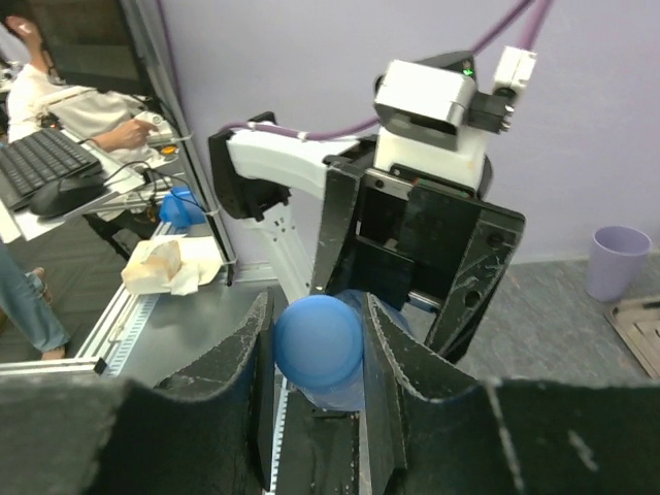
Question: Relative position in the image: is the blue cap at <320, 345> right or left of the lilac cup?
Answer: left

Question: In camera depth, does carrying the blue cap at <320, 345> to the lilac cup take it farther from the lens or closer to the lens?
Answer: farther

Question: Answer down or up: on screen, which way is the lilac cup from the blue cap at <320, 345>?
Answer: up

